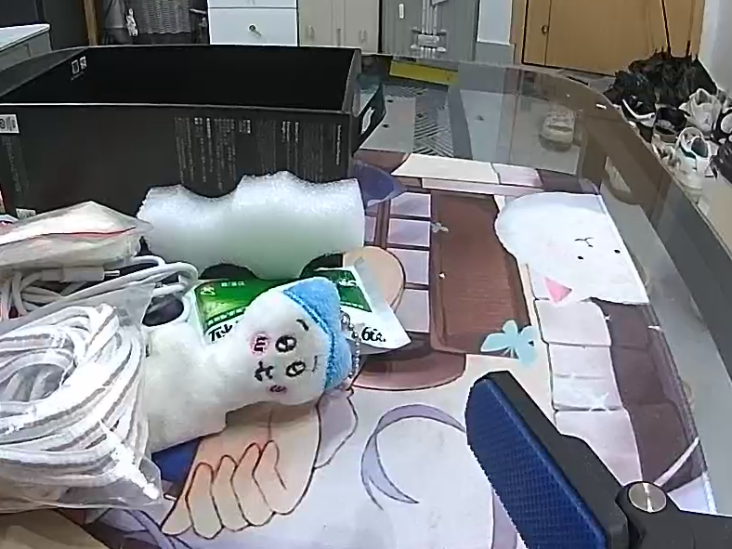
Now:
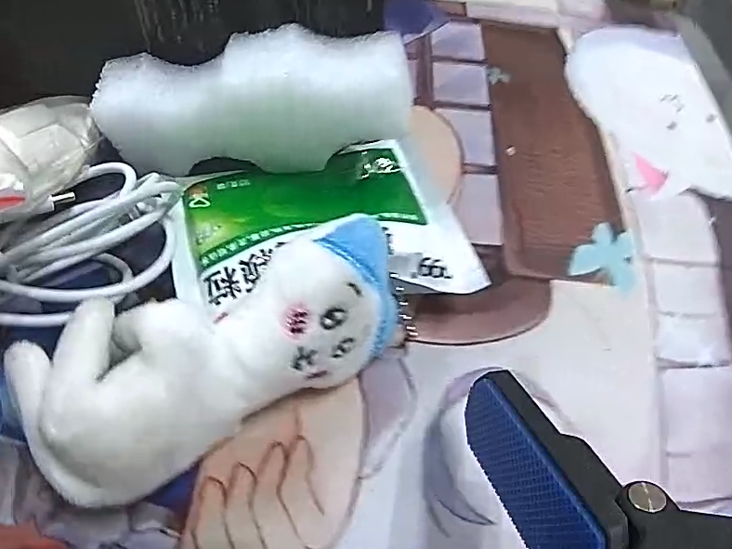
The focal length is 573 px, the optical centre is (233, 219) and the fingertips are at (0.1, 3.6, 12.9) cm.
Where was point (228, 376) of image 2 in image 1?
[208, 378]
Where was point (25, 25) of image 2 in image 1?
[91, 155]
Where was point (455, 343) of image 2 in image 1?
[389, 389]
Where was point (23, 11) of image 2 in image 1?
[91, 144]
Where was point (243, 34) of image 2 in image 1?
[251, 176]
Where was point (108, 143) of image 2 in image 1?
[146, 245]
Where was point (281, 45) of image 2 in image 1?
[276, 185]
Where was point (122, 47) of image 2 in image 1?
[163, 180]
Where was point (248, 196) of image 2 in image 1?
[243, 290]
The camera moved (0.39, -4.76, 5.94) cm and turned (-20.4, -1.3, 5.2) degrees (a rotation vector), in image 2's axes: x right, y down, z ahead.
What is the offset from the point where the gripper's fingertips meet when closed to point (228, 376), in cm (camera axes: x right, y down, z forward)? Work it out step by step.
Match in image 1: (208, 378)
Lens distortion: small
With the camera's turn undone = (208, 378) rotated by (20.4, 1.3, -5.2) degrees = (227, 171)
Parallax in y = 171 - 376 = -205 px
Pixels from centre = 171 - 219 = -48 px
Depth = (focal length * move down - pixels from centre * move ahead) / parallax = (573 * (-4.76) - (-48) * 5.94) / (-205) = (-2727.48 - (-285.12)) / (-205) = -2442.36 / (-205) = 11.9 cm
Right of the camera = (x - centre x) * depth / focal length = (228 - 233) * 11.9 / 573 = -0.1 cm
Down from the camera = (y - centre y) * depth / focal length = (376 - 219) * 11.9 / 573 = 3.3 cm
From the fingertips = (right, down, depth) - fingertips = (-0.1, 3.3, 11.9) - (0.1, 3.6, 12.9) = (-0.2, -0.3, -1.0) cm
Between the fingers? yes
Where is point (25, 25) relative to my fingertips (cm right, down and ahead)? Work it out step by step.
Match in image 1: (91, 155)
Lens distortion: too large to triangulate
Estimated depth: about 16.7 cm
Right of the camera: about -6.7 cm
Down from the camera: about -6.2 cm
From the fingertips = (right, down, depth) - fingertips = (-6.7, -6.2, 16.7) - (0.1, 3.6, 12.9) = (-6.8, -9.8, 3.8) cm
Between the fingers? no
